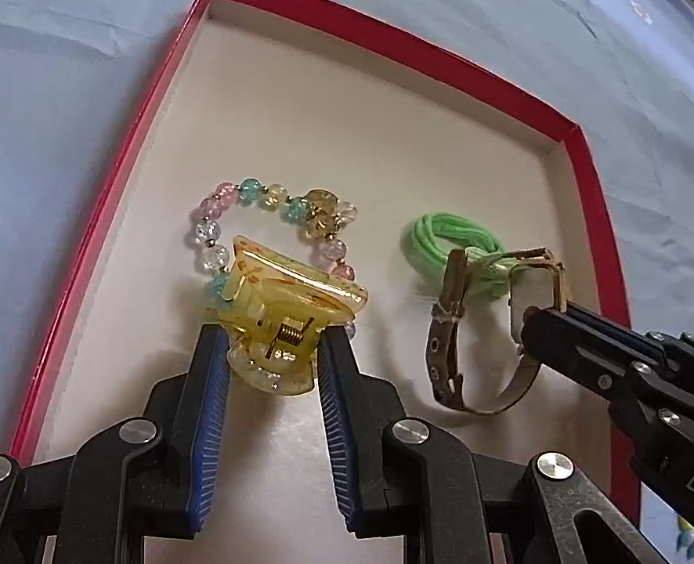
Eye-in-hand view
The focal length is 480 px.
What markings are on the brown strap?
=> The brown strap has a row of small round holes.
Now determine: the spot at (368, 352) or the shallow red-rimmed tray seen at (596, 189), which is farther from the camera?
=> the shallow red-rimmed tray seen at (596, 189)
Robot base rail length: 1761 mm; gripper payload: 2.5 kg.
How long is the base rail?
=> 1761 mm
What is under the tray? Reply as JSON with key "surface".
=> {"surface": "light blue cloth"}
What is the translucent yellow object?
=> It is a hair claw clip.
